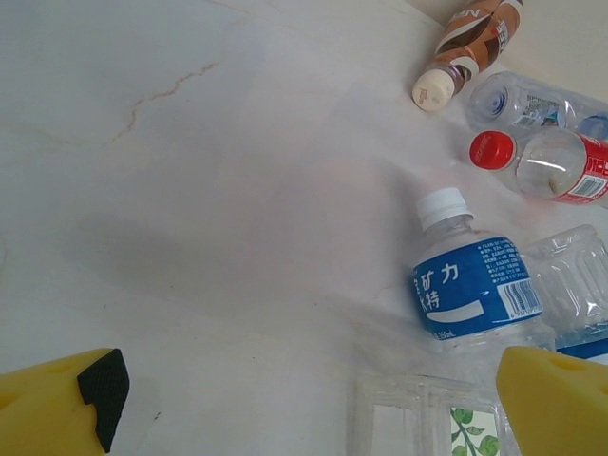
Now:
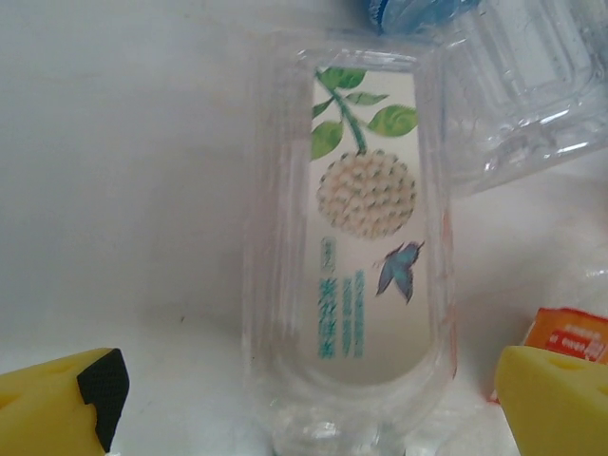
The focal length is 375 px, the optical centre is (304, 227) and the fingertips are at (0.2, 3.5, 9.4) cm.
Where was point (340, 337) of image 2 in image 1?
out of view
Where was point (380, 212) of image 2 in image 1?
out of view
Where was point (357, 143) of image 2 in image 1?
out of view
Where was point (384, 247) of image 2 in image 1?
out of view
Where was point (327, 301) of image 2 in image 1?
out of view
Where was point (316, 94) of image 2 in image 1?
[452, 426]
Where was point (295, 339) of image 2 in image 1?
out of view
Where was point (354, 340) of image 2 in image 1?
out of view
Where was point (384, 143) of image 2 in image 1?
out of view
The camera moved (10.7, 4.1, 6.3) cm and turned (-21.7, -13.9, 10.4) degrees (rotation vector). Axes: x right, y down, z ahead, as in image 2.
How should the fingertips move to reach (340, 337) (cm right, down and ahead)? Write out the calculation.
In image 1: out of view, so can't triangulate
Estimated depth: about 8.7 cm
Right of the camera = (x - centre x) * depth / focal length = (340 - 304) * 8.7 / 375 = 0.8 cm
Down from the camera = (y - centre y) * depth / focal length = (337 - 227) * 8.7 / 375 = 2.6 cm
Offset = (right, down, depth) - fingertips = (0.8, 2.6, 8.7) - (0.2, 3.5, 9.4) = (0.6, -0.9, -0.7) cm
Between the fingers? maybe
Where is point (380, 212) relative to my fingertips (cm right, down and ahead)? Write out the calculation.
In image 1: out of view, so can't triangulate
Estimated depth: about 9.0 cm
Right of the camera = (x - centre x) * depth / focal length = (380 - 304) * 9.0 / 375 = 1.8 cm
Down from the camera = (y - centre y) * depth / focal length = (212 - 227) * 9.0 / 375 = -0.4 cm
Offset = (right, down, depth) - fingertips = (1.8, -0.4, 9.0) - (0.2, 3.5, 9.4) = (1.6, -3.9, -0.4) cm
Between the fingers? no
